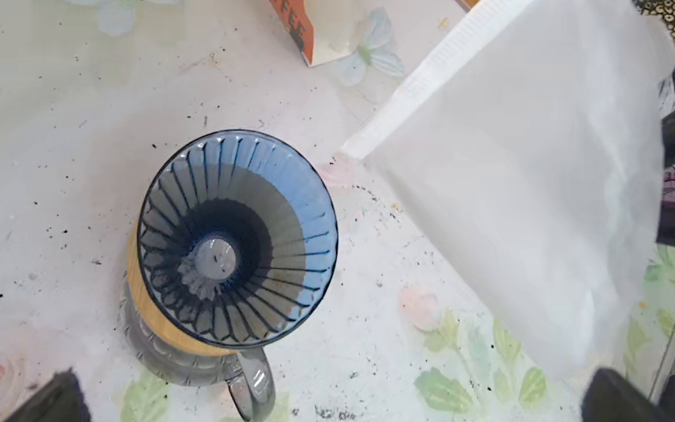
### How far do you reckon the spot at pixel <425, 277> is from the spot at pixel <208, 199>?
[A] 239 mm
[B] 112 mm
A

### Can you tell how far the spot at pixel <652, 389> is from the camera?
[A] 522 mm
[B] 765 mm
A

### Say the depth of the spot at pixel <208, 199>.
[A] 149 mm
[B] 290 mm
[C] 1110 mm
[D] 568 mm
B

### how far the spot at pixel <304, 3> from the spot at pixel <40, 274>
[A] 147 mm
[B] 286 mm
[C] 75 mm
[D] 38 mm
B

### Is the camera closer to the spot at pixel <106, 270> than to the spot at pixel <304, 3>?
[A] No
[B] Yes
B

